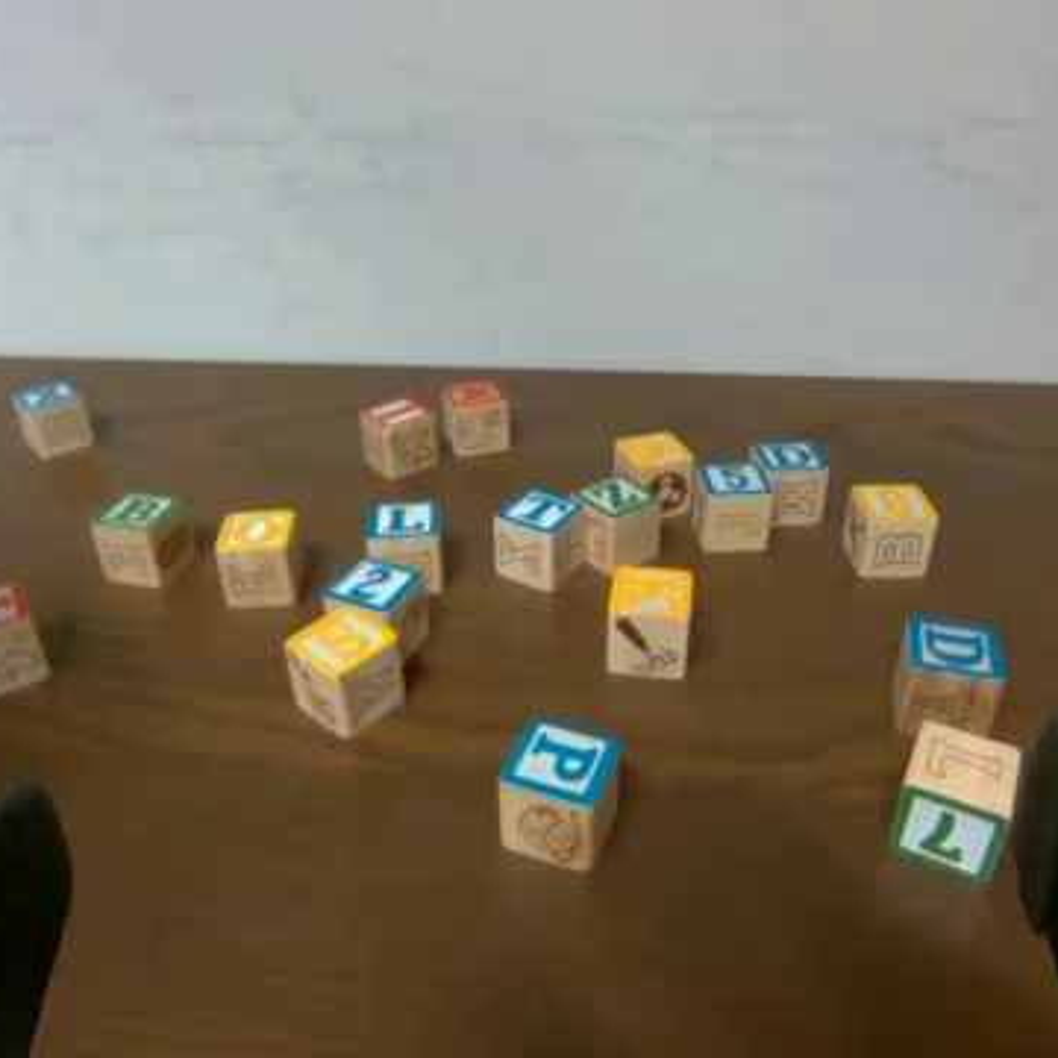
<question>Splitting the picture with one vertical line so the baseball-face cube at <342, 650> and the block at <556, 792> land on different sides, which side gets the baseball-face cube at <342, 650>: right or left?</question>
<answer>left</answer>
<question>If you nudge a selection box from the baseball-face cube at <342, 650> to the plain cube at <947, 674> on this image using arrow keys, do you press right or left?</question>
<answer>right</answer>
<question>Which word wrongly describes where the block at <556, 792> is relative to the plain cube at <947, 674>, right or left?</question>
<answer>right</answer>
